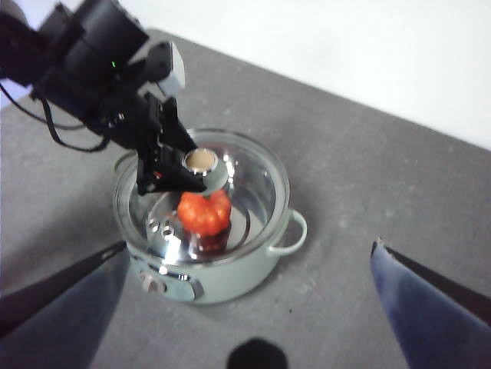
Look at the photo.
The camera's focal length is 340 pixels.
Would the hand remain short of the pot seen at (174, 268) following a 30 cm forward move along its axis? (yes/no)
no
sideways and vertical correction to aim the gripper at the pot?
left 9.1 cm and down 17.2 cm
